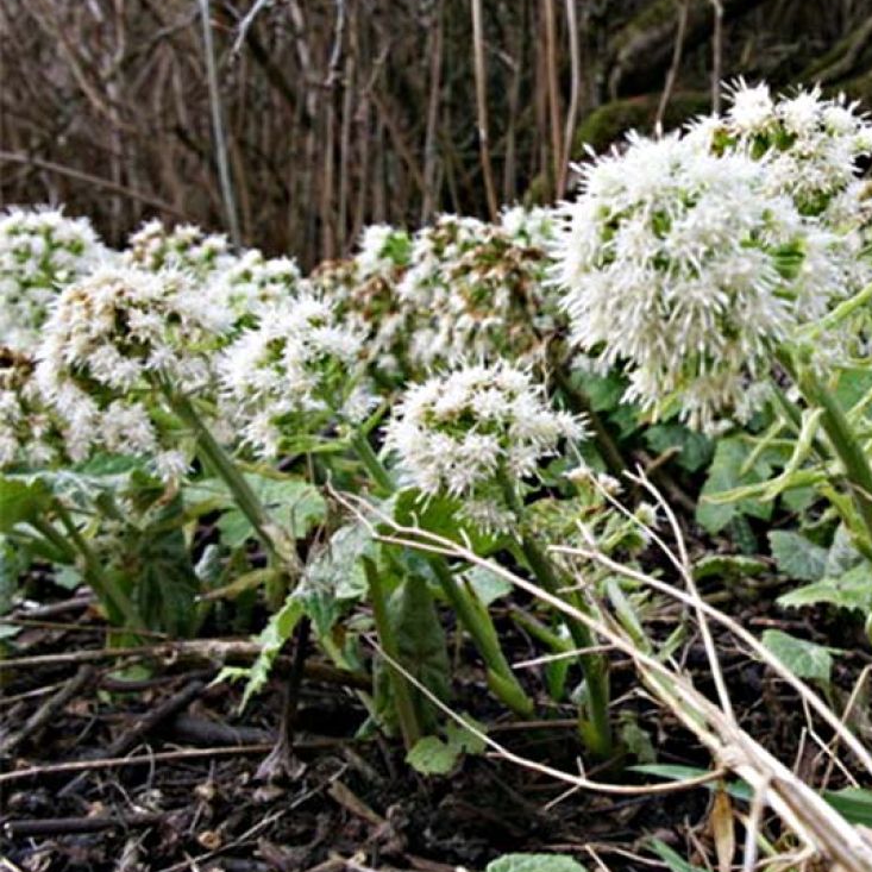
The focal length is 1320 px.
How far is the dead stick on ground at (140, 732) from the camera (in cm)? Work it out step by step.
Edge pixels: (57, 794), (205, 683)
Physical size ≈ 6.7 cm
Size in pixels = √((205 − 57)² + (794 − 683)²) = 185 px
Distance from the camera = focal length × physical size / size in pixels = 1320 × 6.7 / 185 = 47.8 cm
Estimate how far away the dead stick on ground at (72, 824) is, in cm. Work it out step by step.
Edge pixels: (0, 829), (162, 820)
Physical size ≈ 5.3 cm
Size in pixels = √((162 − 0)² + (829 − 820)²) = 162 px
Distance from the camera = focal length × physical size / size in pixels = 1320 × 5.3 / 162 = 43.2 cm
